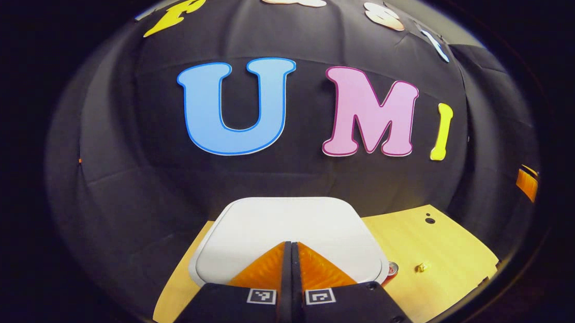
> closer one? the spot at <273, 105> / the spot at <203, 275>
The spot at <203, 275> is in front.
> How much distance separates the camera from the spot at <373, 230> in inches?
Depth: 21 in.
> Determine whether the spot at <396, 187> is positioned farther from the camera than the spot at <328, 132>. Write 1 for yes and 0 for no.
1
> Distance of the spot at <326, 244> from the lens in inches?
Estimated at 6 in.
> Find the depth of the spot at <239, 293>. In inches, please.
Looks like 2 in.
> Estimate, in the real 3D scene, the distance from the spot at <273, 105> to the spot at <328, 132>. In inches, please.
Approximately 7 in.
> Say how far the spot at <373, 230> is from the spot at <203, 275>. In inches, please.
They're about 25 in apart.
> I need the actual distance from the spot at <396, 187> to the spot at <239, 293>, not the on-screen one. In inches, please.
Approximately 27 in.
